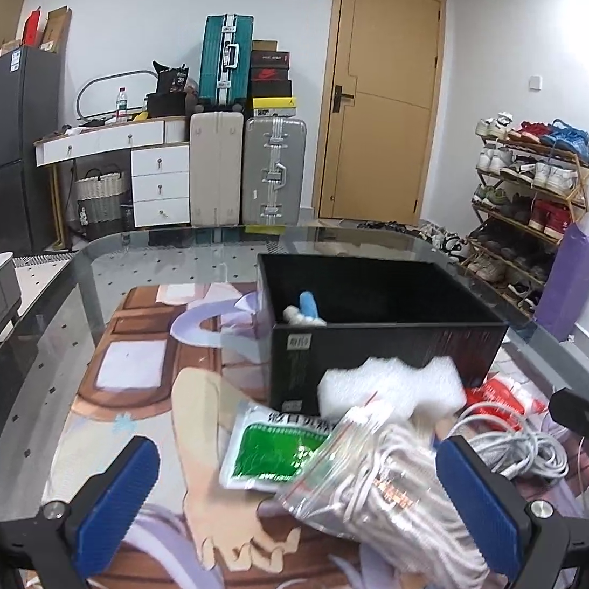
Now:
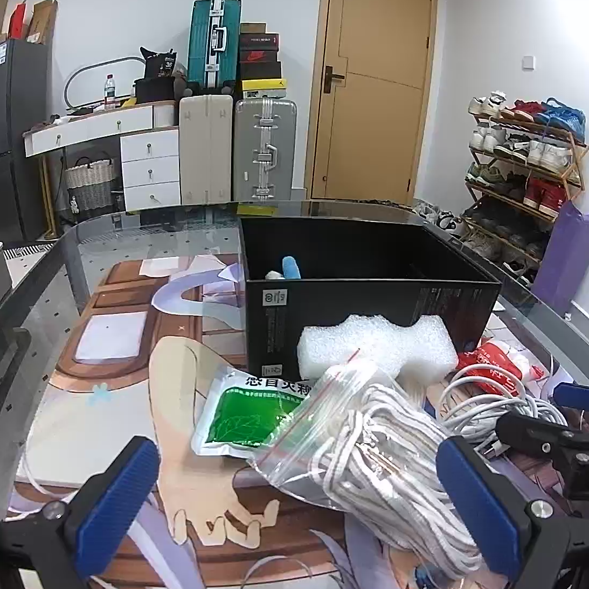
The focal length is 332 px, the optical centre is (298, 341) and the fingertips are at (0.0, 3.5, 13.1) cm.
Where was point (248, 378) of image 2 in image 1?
[270, 414]
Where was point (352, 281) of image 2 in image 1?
[370, 327]
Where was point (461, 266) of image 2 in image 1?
[470, 306]
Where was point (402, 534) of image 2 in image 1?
[412, 559]
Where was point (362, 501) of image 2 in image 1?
[377, 531]
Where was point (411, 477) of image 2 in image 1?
[423, 509]
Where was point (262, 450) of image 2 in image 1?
[288, 486]
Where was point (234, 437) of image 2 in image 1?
[259, 471]
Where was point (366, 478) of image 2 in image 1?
[382, 511]
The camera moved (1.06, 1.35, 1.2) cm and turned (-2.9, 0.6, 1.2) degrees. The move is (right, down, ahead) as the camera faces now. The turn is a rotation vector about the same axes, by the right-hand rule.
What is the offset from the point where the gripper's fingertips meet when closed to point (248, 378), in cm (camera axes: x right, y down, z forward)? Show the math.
Match in image 1: (270, 414)
Lens distortion: small
Without the rotation = (270, 414) rotated by (2.9, -0.6, -1.2) degrees = (268, 397)
Parallax in x = 268 - 248 = 20 px
Pixels from centre = 268 - 298 = -30 px
Depth = (focal length * move right - pixels from centre * move ahead) / parallax = (332 * 1.06 - (-30) * 1.2) / 20 = (351.92 - (-36)) / 20 = 387.92 / 20 = 19.4 cm
Right of the camera = (x - centre x) * depth / focal length = (248 - 298) * 19.4 / 332 = -2.9 cm
Down from the camera = (y - centre y) * depth / focal length = (378 - 341) * 19.4 / 332 = 2.2 cm
From the fingertips = (right, down, depth) - fingertips = (-2.9, 2.2, 19.4) - (0.0, 3.5, 13.1) = (-2.9, -1.3, 6.3) cm
Between the fingers? no
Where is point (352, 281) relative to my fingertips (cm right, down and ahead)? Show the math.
Match in image 1: (370, 327)
Lens distortion: small
Without the rotation = (370, 327) rotated by (2.9, -0.6, -1.2) degrees = (366, 309)
Parallax in y = 309 - 281 = 28 px
Pixels from centre = 309 - 341 = -32 px
Depth = (focal length * move down - pixels from centre * move ahead) / parallax = (332 * 1.35 - (-32) * 1.2) / 28 = (448.2 - (-38.4)) / 28 = 486.6 / 28 = 17.4 cm
Right of the camera ~ 2.9 cm
Down from the camera ~ -3.3 cm
From the fingertips = (right, down, depth) - fingertips = (2.9, -3.3, 17.4) - (0.0, 3.5, 13.1) = (2.9, -6.8, 4.3) cm
Between the fingers? no
